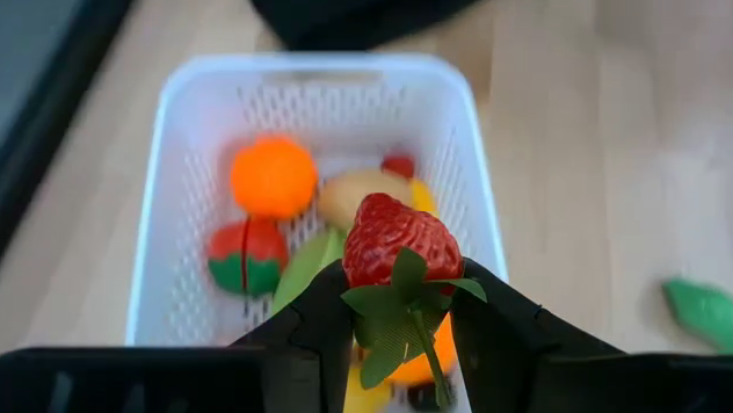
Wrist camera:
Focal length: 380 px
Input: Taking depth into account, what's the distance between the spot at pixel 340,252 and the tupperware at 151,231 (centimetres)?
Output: I'd say 8.9 centimetres.
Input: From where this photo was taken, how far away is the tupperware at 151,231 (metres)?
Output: Roughly 0.150 metres.
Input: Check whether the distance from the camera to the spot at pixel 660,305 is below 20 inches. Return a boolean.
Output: True
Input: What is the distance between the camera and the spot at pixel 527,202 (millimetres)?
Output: Estimated at 266 millimetres.
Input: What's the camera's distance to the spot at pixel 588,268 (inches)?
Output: The camera is 10.0 inches from the spot at pixel 588,268.
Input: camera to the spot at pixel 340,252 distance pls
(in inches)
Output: The depth is 7.9 inches.
